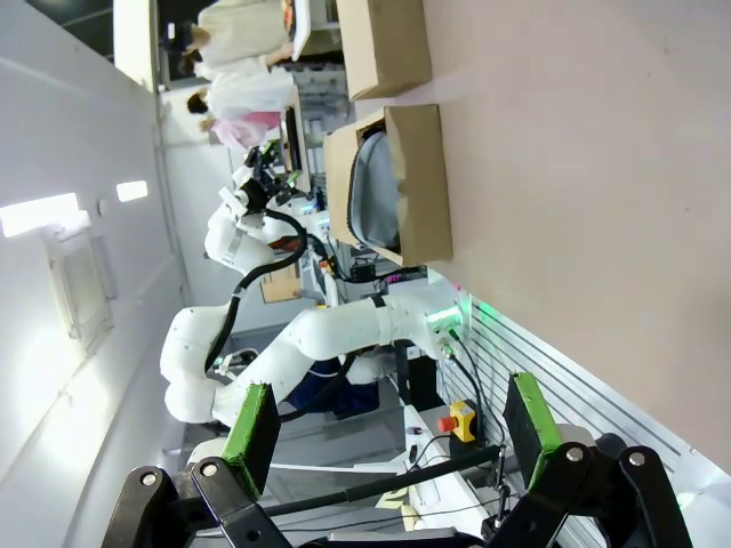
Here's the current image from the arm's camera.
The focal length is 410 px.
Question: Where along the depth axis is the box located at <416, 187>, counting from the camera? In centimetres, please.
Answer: Its depth is about 60.8cm.

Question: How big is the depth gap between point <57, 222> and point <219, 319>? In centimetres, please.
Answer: 113.4cm.

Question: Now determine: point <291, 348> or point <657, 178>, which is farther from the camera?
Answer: Looks like point <291, 348>.

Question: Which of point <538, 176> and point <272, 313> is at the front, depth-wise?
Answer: Point <538, 176>, it seems.

